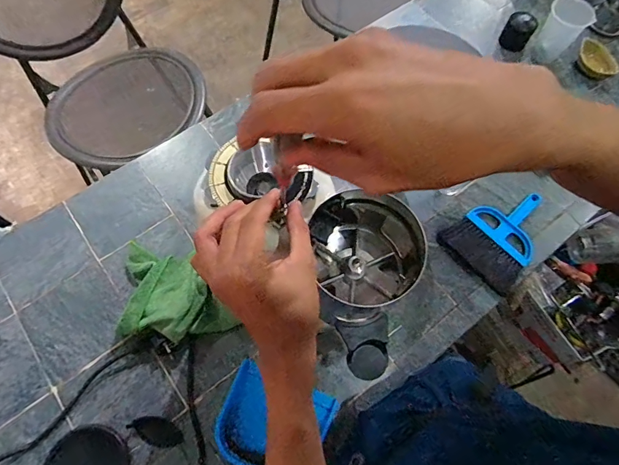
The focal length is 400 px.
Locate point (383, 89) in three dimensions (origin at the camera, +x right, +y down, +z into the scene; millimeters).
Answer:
(33, -63, 174)

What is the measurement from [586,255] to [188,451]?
1.088 m

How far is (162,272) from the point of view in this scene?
0.654 metres

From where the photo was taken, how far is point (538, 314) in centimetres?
105.6

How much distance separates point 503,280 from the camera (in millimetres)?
715

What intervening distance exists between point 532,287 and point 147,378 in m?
0.941

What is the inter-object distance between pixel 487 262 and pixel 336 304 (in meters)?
0.385

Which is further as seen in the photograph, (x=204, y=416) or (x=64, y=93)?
(x=64, y=93)

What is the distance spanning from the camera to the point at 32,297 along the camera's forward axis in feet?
2.322

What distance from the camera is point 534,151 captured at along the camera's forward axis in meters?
0.201

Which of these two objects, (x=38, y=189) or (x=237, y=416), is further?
(x=38, y=189)

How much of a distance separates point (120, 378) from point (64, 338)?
11.6 centimetres

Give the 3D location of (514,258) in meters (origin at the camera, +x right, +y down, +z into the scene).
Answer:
(0.373, 0.047, 0.720)

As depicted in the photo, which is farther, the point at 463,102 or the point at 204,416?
the point at 204,416

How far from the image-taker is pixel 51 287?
71.5 centimetres

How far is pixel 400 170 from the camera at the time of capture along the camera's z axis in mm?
198

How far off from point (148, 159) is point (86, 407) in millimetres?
449

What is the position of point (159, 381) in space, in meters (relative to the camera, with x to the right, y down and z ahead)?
(-0.237, 0.236, 0.654)

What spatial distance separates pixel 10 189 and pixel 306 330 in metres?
2.116

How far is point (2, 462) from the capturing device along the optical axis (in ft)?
2.043

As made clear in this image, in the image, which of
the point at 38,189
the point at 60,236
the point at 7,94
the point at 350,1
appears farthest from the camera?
the point at 7,94

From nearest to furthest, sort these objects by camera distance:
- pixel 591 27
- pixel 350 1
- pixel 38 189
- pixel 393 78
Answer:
pixel 393 78
pixel 591 27
pixel 350 1
pixel 38 189

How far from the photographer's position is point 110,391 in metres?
0.649
